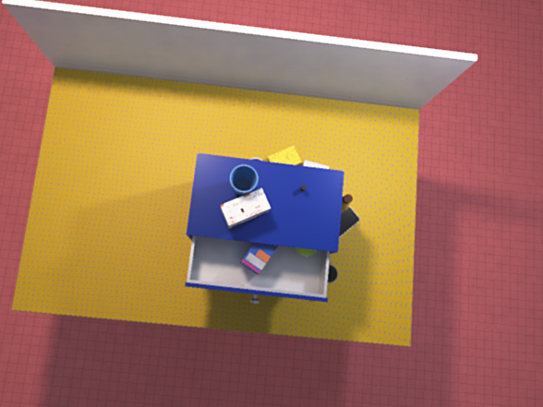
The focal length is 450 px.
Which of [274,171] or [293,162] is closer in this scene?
[274,171]

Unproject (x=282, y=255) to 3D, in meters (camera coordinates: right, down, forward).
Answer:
(0.033, 0.163, 1.407)

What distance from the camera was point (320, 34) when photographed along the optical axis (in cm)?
276.1

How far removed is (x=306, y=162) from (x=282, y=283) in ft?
1.673

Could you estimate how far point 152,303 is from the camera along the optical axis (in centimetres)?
157.4

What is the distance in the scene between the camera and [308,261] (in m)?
1.412

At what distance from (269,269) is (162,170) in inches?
22.89

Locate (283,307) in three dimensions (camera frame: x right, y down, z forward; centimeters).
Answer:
(4.5, 37.9, 161.9)

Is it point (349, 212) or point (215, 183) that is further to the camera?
point (349, 212)

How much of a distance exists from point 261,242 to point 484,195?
1.911 m

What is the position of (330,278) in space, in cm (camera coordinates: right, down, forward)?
(21.5, 27.5, 164.9)

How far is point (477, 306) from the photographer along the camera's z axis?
2.583 m

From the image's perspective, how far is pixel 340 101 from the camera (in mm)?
1771

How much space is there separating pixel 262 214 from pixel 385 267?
0.620 meters

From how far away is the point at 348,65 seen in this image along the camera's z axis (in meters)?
1.515

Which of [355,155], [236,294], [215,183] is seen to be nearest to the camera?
[215,183]

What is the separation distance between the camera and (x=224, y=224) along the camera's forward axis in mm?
1293

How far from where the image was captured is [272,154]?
1673 millimetres

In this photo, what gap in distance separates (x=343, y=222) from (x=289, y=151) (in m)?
0.336

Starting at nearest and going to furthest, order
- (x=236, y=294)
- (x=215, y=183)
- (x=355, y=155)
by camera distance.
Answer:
(x=215, y=183)
(x=236, y=294)
(x=355, y=155)

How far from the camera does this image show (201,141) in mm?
1688

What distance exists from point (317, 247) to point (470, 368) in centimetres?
174.4
